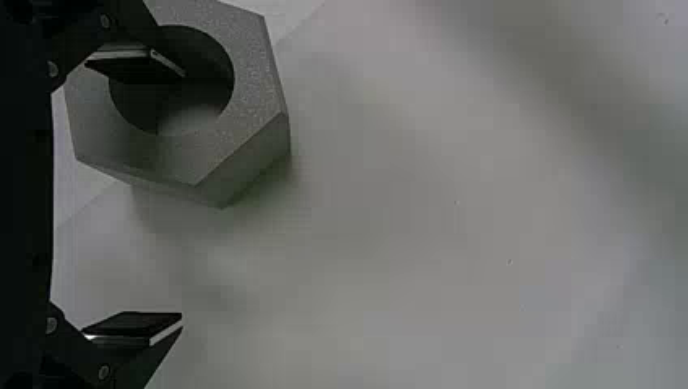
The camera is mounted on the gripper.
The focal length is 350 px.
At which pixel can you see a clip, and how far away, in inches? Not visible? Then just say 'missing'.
missing
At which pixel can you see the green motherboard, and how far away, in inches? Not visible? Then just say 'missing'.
missing
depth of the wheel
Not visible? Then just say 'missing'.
missing
